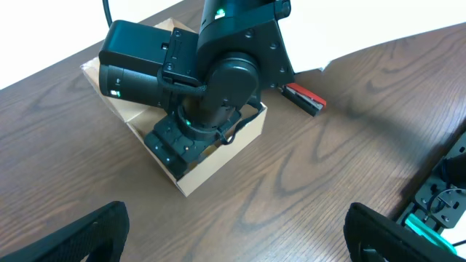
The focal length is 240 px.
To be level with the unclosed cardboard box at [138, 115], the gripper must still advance 29.4 centimeters.
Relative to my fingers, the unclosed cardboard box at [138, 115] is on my left.
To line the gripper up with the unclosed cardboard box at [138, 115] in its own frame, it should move 16.0 centimeters to the left and 7.7 centimeters down.
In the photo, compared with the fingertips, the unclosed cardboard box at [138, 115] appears higher.
